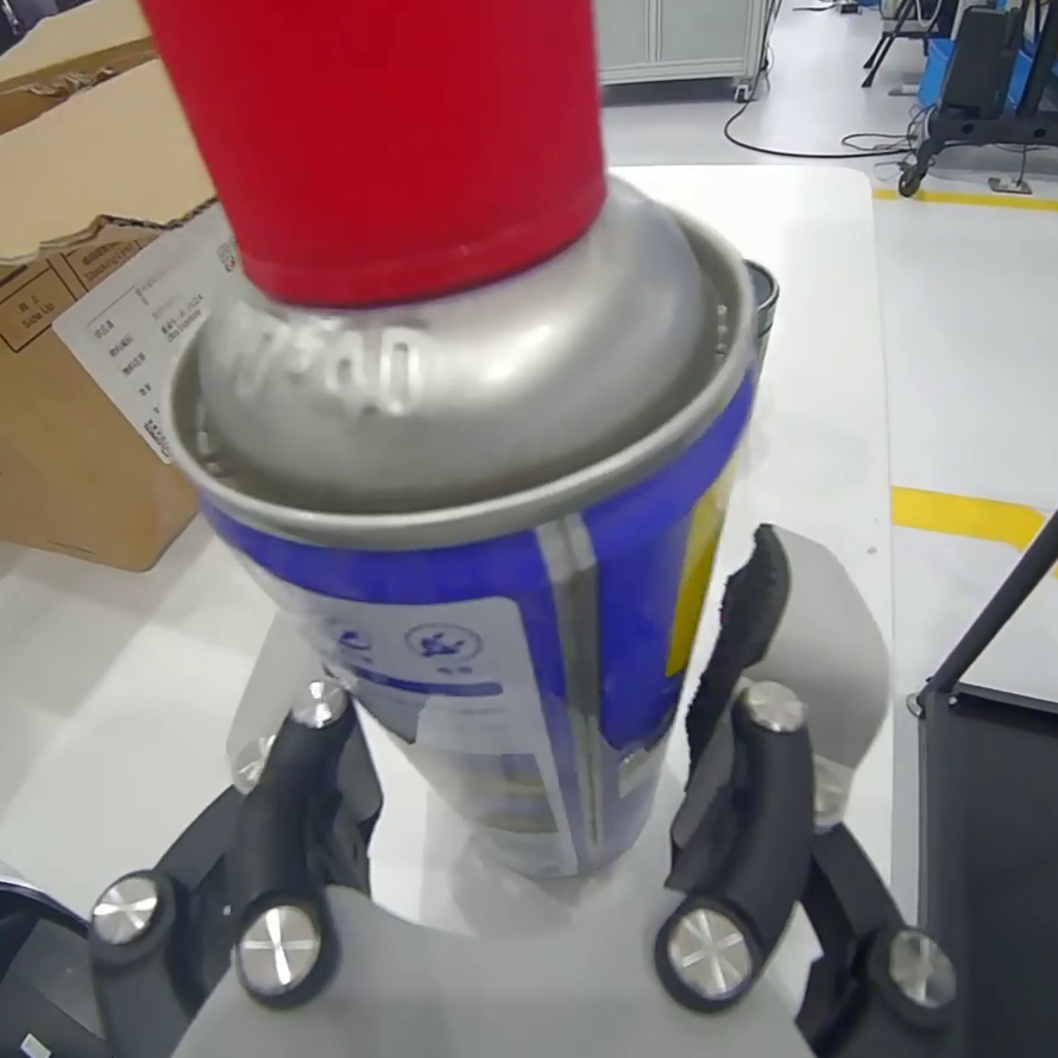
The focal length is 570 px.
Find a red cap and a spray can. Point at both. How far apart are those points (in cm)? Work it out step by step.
Red cap: at (394, 123), depth ≈ 4.2 cm
Spray can: at (463, 414), depth ≈ 5.1 cm
Difference in the image plane ≈ 2.1 cm
Depth difference = 5.1 − 4.2 = 0.9 cm
Straight-line distance = √(difference in the image plane² + depth difference²) = √(2.1² + 0.9²) = 2.3 cm
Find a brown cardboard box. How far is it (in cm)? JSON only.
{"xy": [77, 48], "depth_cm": 31.4}
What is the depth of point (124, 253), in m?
0.224
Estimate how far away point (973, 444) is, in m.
1.056
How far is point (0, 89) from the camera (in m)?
0.334
